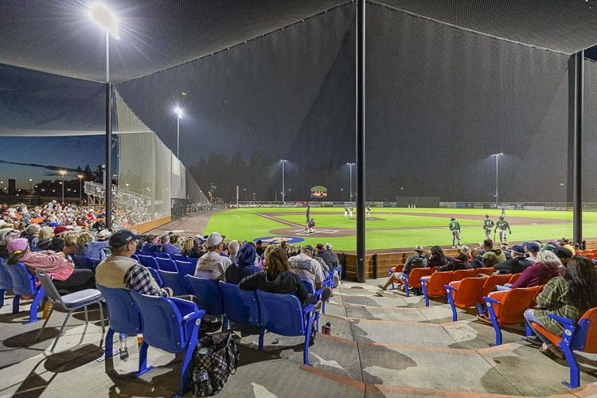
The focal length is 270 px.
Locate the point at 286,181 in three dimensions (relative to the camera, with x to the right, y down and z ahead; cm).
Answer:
(-89, -123, 1948)

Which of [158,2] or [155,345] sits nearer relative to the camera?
[155,345]

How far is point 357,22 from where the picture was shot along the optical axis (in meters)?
7.73

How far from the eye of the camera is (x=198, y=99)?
15.4 meters

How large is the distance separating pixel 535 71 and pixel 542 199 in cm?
3757

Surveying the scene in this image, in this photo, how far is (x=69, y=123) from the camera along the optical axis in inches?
618

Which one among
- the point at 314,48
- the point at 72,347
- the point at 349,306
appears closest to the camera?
the point at 72,347

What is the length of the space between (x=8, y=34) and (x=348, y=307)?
471 inches

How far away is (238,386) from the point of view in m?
2.16

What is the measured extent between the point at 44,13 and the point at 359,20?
8.39m

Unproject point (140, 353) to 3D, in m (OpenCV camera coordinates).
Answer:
(-1.40, 1.36, 2.39)

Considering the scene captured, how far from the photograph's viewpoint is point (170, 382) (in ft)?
7.50

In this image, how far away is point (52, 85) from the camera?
12.3 m

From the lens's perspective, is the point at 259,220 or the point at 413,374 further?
the point at 259,220

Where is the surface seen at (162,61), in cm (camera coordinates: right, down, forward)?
(-544, -550, 1083)

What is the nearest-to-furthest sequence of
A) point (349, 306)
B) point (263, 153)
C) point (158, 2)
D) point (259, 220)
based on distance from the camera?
point (349, 306)
point (158, 2)
point (263, 153)
point (259, 220)

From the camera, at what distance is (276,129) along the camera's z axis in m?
16.4

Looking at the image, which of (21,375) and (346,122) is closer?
(21,375)

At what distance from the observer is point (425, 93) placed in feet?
48.3

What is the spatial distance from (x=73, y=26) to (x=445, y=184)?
90.8ft

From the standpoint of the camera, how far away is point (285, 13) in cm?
861

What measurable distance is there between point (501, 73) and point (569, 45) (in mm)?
4605

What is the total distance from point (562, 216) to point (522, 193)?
5.41 meters
